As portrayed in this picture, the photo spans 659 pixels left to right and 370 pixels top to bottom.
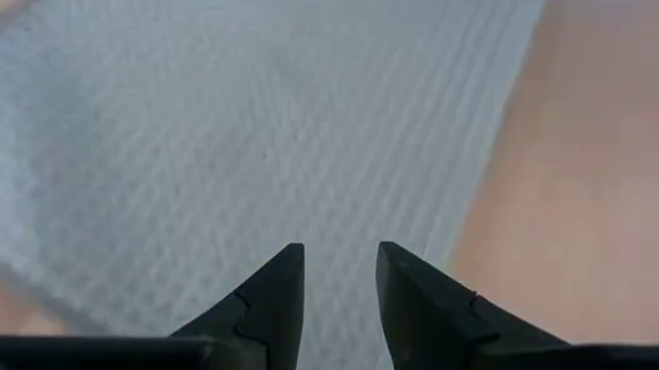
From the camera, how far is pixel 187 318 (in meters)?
0.135

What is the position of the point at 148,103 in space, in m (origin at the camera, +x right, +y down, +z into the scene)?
(-0.072, -0.032, 0.155)

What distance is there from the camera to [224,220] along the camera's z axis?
0.147 meters

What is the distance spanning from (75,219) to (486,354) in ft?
0.456

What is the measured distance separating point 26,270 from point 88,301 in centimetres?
2.4

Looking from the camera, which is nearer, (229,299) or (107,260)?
(229,299)

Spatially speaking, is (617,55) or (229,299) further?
(617,55)

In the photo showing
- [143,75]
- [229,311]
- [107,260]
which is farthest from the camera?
[143,75]

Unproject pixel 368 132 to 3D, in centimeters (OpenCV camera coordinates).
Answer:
(1.6, -2.2, 17.0)

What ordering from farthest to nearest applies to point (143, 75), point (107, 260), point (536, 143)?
point (536, 143) → point (143, 75) → point (107, 260)

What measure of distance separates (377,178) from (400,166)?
0.038 ft

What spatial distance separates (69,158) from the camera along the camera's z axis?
0.143 meters

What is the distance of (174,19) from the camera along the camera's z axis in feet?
0.555

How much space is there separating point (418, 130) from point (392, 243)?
8.4cm

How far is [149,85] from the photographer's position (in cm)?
15.8

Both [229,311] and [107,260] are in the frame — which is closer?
[229,311]

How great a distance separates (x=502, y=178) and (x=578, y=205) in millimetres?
36

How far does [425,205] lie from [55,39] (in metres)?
0.165

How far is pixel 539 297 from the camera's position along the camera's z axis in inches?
6.40

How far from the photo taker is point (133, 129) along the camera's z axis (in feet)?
0.495

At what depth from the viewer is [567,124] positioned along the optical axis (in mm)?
192

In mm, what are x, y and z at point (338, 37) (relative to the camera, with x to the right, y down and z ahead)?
(4, -66, 182)

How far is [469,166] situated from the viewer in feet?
0.573
